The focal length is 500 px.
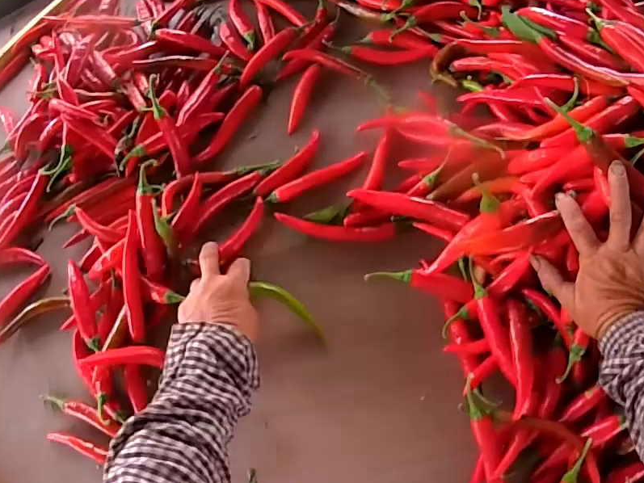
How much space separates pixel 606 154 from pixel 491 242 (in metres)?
0.138

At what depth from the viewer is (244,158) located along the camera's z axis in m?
0.606

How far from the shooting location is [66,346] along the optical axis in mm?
530

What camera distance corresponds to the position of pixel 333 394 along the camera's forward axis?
0.499 m

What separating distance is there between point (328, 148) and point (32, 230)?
406mm

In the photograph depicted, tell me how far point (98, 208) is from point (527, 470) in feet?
1.953

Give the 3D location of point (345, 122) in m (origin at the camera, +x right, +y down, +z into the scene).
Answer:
(0.029, -0.150, 0.612)

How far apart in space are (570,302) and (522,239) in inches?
2.89

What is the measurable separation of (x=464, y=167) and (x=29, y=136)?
0.581 metres

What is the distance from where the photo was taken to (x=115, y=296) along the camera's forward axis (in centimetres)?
53.8

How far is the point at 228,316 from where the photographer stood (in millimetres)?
454

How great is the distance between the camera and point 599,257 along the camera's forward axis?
0.389m

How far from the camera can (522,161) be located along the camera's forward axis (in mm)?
486

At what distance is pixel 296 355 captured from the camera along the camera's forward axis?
0.518 metres

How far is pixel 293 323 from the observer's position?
1.733ft

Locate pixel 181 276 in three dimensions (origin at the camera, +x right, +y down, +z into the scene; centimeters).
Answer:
(-15.9, 3.6, 54.7)

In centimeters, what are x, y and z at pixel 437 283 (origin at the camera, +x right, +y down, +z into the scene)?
(11.8, 4.2, 49.9)
